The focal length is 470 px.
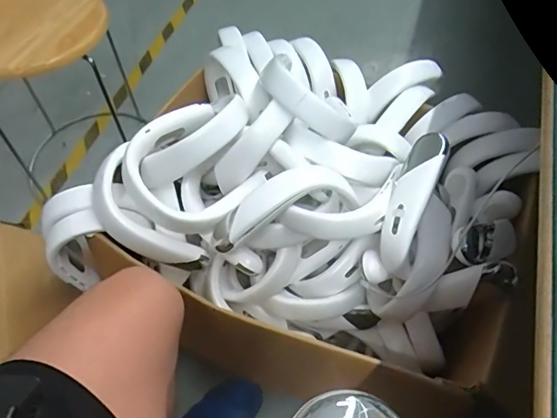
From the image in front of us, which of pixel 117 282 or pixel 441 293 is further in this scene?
pixel 441 293

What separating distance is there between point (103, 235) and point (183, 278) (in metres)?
0.148

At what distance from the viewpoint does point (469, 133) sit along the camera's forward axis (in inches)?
31.55

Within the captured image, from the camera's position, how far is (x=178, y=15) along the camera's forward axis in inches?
64.66

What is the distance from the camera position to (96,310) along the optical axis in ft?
1.564

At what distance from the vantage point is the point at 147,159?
2.374 ft

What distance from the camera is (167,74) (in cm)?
154.8

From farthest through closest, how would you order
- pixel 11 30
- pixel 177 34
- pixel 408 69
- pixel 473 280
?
1. pixel 177 34
2. pixel 11 30
3. pixel 408 69
4. pixel 473 280

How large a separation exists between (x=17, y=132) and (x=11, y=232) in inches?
26.97

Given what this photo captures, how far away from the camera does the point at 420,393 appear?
1.922 ft

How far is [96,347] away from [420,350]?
1.754ft

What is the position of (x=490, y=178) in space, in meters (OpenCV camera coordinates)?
(0.354, -0.051, 0.787)

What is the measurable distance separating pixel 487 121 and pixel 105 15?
2.541ft

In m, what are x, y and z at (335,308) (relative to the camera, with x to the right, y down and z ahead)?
(0.092, 0.162, 0.767)

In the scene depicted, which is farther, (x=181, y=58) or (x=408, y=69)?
(x=181, y=58)

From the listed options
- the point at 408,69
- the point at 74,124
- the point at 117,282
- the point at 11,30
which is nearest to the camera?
the point at 117,282

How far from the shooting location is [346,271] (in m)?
0.753

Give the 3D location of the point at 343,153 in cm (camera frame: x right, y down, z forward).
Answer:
(10.4, -8.8, 75.1)

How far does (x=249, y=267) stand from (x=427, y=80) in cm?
47.1

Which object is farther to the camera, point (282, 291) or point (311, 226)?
point (282, 291)

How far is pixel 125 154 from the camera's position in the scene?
710mm

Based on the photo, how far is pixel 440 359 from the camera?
0.781 m

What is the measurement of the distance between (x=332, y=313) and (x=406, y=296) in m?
0.137
